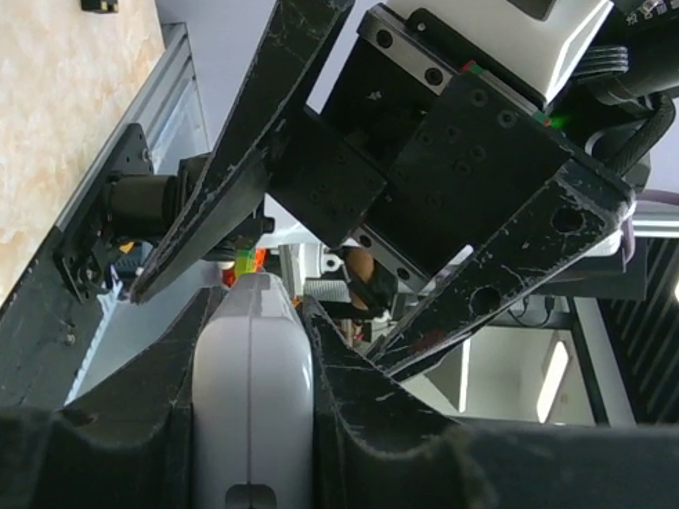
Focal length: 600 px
Q1. How far from the camera would you say pixel 504,57 is, in centimetres? Format: JSON
A1. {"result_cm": 18.3}

Q2. How far are pixel 524,381 and pixel 533,57 from each other, in centimetres? Format: JSON
A2. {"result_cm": 487.1}

Q3. Distance, pixel 90,8 to pixel 374,195, in centimetres? Format: JSON
A3. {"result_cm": 38.7}

Q4. Which is farther away in this picture, pixel 374,195 or pixel 90,8? Format: JSON
A4. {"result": "pixel 90,8"}

